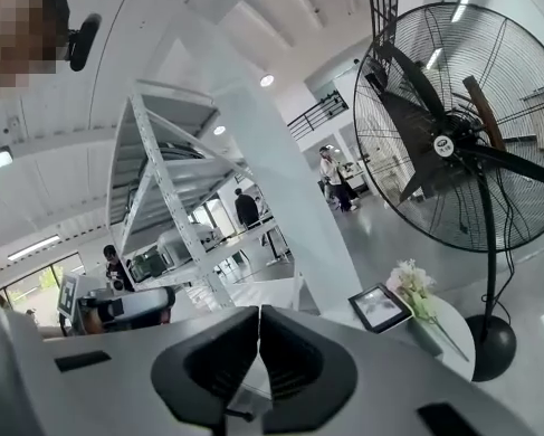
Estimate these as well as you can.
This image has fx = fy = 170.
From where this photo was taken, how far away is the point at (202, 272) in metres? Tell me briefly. The point at (202, 272) sits about 0.514 meters away.
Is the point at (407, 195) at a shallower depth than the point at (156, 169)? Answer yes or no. no
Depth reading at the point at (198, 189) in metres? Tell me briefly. Around 1.099 meters.
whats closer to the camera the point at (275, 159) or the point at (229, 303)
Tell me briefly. The point at (229, 303), it seems.
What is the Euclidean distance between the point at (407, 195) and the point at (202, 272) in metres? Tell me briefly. I'd say 0.842 meters.
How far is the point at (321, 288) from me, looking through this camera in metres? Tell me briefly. That's 0.839 meters.
